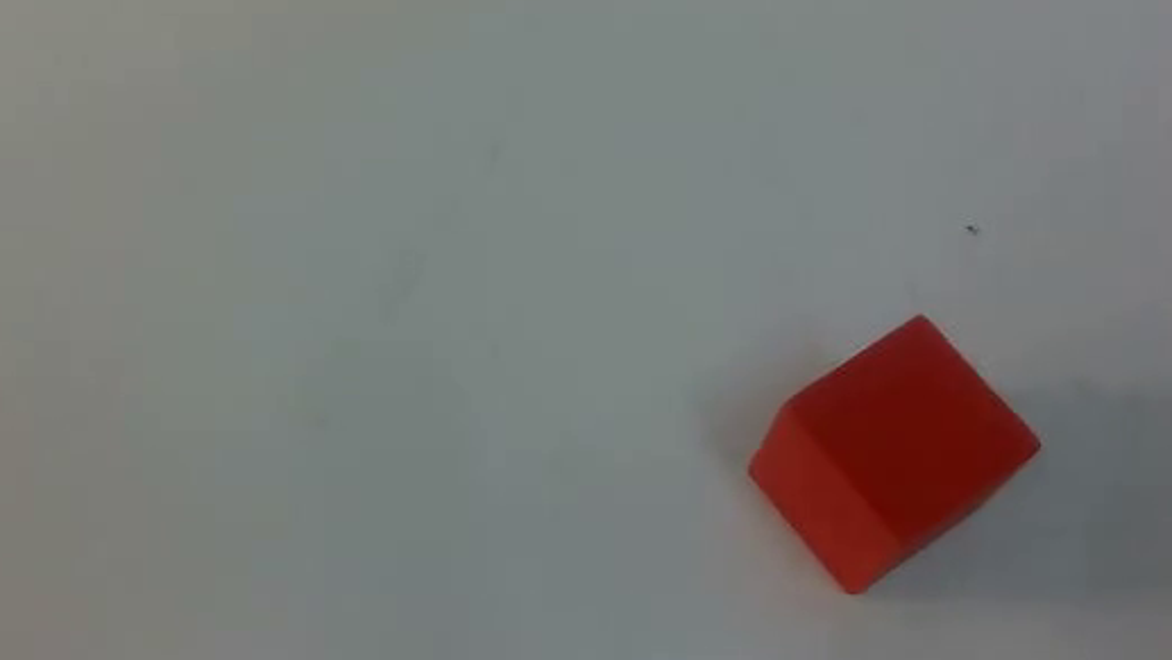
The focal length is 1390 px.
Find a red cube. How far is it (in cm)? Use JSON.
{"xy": [901, 441], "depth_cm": 36.1}
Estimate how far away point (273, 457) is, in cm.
40.6
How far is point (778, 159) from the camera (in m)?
0.457
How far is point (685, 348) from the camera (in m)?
0.427
